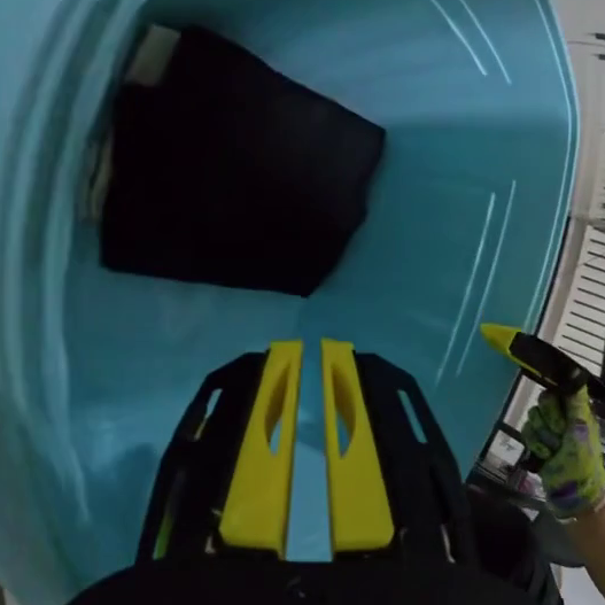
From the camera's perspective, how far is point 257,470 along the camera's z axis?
71 millimetres

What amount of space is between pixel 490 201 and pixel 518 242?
6.6 cm

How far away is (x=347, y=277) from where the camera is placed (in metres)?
0.509

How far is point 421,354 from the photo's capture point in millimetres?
422

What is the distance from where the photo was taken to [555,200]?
30.7 centimetres

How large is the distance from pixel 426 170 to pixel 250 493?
471 mm

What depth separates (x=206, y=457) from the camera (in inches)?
2.90

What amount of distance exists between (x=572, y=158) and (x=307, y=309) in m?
0.457

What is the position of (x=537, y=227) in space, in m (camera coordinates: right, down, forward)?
(0.279, -0.098, 0.322)

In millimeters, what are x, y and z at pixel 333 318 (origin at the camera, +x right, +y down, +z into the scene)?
(50, 26, 522)

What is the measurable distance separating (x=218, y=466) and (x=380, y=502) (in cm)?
4.0

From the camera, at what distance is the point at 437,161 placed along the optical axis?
41.5 cm

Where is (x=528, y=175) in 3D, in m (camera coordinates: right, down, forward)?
(0.277, -0.169, 0.330)

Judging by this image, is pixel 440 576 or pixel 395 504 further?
pixel 395 504

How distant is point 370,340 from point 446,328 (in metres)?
0.118

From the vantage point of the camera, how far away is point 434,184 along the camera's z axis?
0.419 metres

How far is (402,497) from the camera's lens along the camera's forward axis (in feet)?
0.205

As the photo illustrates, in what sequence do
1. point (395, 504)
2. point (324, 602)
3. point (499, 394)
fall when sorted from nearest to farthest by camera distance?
point (324, 602) < point (395, 504) < point (499, 394)

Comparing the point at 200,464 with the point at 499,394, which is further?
the point at 499,394

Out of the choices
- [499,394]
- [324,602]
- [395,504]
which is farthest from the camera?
[499,394]

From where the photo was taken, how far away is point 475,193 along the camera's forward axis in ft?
1.246

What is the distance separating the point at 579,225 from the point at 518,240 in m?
2.553

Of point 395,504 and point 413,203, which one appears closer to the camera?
point 395,504
